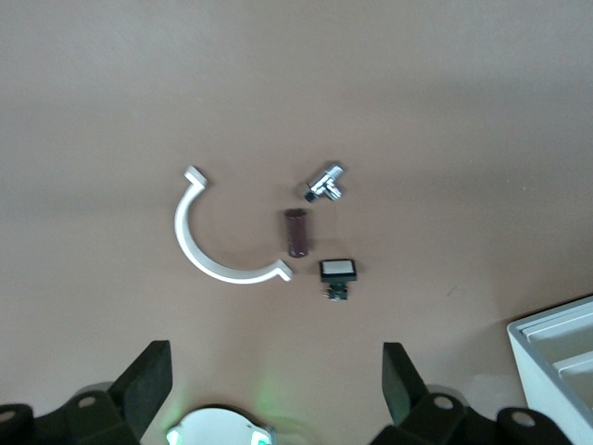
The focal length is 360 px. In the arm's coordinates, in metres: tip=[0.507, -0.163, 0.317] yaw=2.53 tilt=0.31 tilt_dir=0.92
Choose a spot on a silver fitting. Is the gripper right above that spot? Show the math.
Silver fitting: pixel (321, 185)
Where the gripper would land: (293, 175)
Gap right in the image ~ 0.035 m
Gap up in the image ~ -0.007 m
Image right, in the arm's axes = (cos(yaw), sin(yaw)) = (cos(2.53), sin(2.53)) = (-0.819, 0.574)
Image up, in the arm's axes = (-sin(yaw), cos(yaw)) = (-0.574, -0.819)
Move = gap right * image right + gap up * image up = 0.035 * (-0.819, 0.574) + (-0.007) * (-0.574, -0.819) = (-0.025, 0.026) m
Target = tip + move = (0.507, -0.163) + (-0.025, 0.026) = (0.482, -0.137) m
Distance to move = sqrt((-0.025)**2 + 0.026**2) = 0.036 m
Lined up (within 0.02 m)? 0.036 >= 0.02, so no
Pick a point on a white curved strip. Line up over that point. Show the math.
White curved strip: pixel (217, 271)
Where the gripper would land: (293, 175)
Gap right in the image ~ -0.111 m
Gap up in the image ~ -0.133 m
Image right, in the arm's axes = (cos(yaw), sin(yaw)) = (cos(2.53), sin(2.53)) = (-0.819, 0.574)
Image up, in the arm's axes = (-sin(yaw), cos(yaw)) = (-0.574, -0.819)
Move = gap right * image right + gap up * image up = -0.111 * (-0.819, 0.574) + (-0.133) * (-0.574, -0.819) = (0.167, 0.045) m
Target = tip + move = (0.507, -0.163) + (0.167, 0.045) = (0.674, -0.118) m
Distance to move = sqrt(0.167**2 + 0.045**2) = 0.173 m
Already lined up (within 0.02 m)? 0.173 >= 0.02, so no
